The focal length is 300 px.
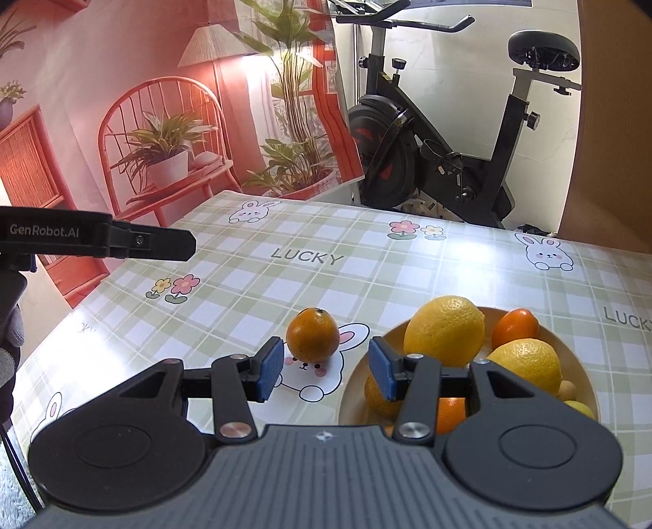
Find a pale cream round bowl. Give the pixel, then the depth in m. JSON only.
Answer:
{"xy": [358, 378], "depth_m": 0.206}

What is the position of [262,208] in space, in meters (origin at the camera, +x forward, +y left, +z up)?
(0.511, 0.107, 0.104)

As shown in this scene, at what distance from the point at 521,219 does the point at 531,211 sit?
5.9 cm

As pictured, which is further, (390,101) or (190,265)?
(390,101)

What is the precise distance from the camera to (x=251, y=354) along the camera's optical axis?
10.39 inches

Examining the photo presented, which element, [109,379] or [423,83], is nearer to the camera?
[109,379]

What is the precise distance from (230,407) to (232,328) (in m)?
0.240

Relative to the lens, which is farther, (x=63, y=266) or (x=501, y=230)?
(x=63, y=266)

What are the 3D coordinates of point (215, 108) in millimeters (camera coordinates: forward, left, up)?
(806, 338, 497)

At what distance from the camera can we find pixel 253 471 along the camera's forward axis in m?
0.044

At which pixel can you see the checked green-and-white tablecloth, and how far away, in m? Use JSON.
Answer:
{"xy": [252, 293], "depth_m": 0.332}

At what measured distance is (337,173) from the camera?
116.4 cm

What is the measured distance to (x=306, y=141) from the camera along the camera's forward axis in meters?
1.078

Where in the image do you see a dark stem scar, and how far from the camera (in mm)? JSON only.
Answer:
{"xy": [319, 311], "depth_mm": 243}

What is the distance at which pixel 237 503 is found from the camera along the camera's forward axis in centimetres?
3.6

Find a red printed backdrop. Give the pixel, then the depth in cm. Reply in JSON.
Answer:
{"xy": [122, 101], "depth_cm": 60.1}

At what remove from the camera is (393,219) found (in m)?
0.423

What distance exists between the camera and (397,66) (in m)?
0.887

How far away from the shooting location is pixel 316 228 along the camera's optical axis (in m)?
0.427

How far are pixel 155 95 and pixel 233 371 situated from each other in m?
0.894

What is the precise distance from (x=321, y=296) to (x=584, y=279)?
0.314 metres
